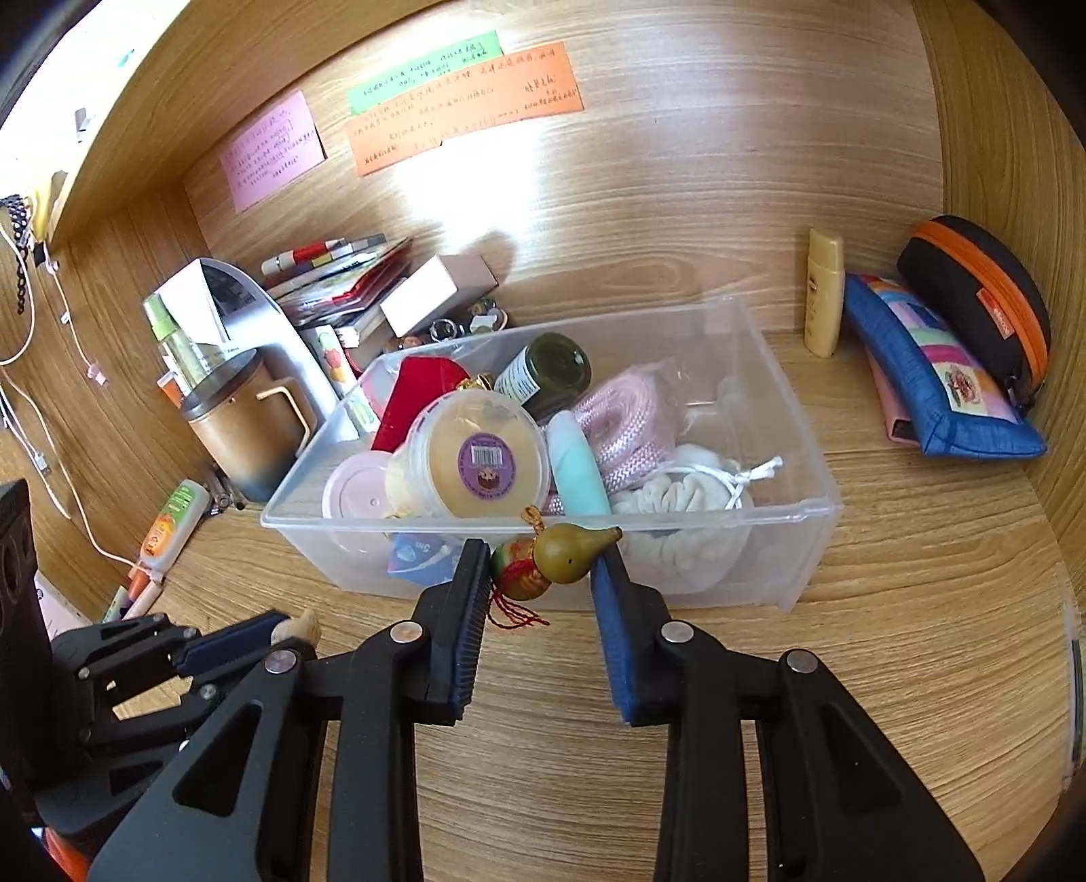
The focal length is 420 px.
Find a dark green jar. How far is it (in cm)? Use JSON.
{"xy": [549, 367], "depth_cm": 22.8}
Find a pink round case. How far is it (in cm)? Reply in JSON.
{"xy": [353, 495], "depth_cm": 21.5}
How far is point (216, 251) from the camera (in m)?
0.375
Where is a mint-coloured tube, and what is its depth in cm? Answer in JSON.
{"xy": [577, 467], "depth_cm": 17.3}
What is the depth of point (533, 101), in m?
0.243
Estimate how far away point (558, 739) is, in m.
0.147
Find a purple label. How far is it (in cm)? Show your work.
Pixel: (475, 460)
Endpoints: (486, 432), (486, 500)
Span in the image = 500 - 432 = 68 px
Physical span ≈ 3.0 cm
Depth = focal length * physical span / span in the image = 420 * 3.0 / 68 = 18.5 cm
